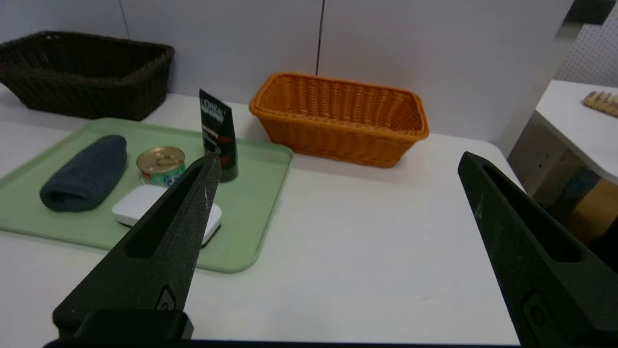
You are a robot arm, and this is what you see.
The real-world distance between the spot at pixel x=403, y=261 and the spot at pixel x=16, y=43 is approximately 0.793 m.
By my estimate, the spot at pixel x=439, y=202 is 0.490 m from the camera.
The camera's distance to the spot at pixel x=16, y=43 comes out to 0.593 m.
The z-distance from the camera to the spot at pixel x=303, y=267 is 0.373 m.
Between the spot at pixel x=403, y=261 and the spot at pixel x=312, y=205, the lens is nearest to the spot at pixel x=403, y=261.
